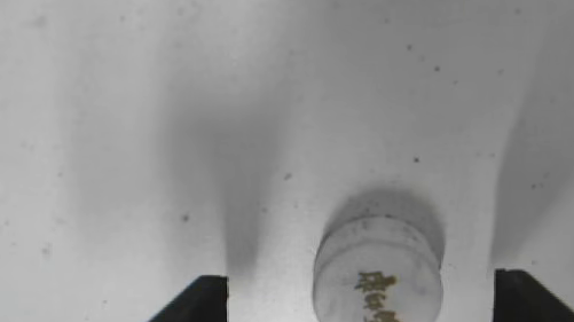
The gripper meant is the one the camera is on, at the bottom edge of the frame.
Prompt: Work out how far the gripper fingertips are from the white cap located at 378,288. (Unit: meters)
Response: 0.007 meters

